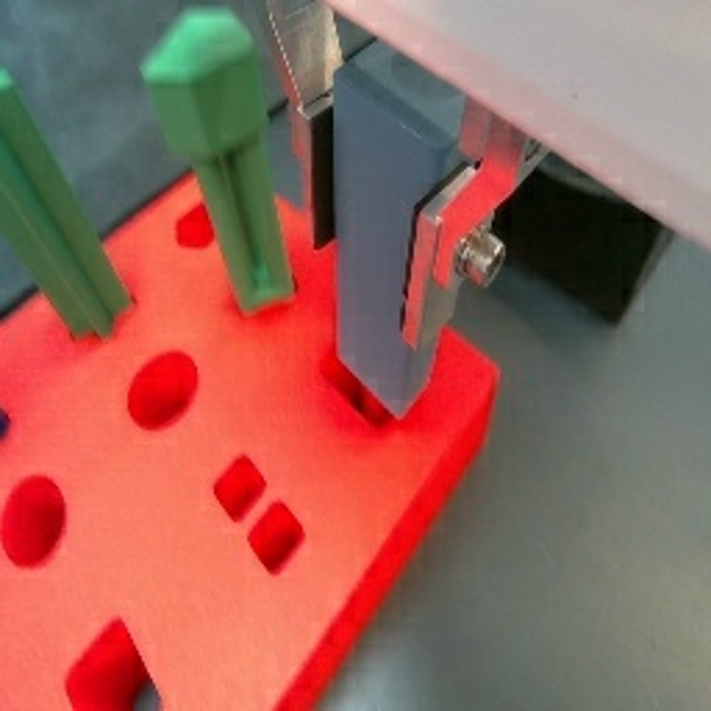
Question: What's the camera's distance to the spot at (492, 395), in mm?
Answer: 211 mm.

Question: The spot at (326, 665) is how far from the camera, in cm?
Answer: 17.8 cm.

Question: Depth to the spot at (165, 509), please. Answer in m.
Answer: 0.187 m.

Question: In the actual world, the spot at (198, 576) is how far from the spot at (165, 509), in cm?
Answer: 2.9 cm.

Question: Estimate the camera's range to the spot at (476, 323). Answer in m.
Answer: 0.281 m.

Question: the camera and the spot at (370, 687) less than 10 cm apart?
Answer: No.

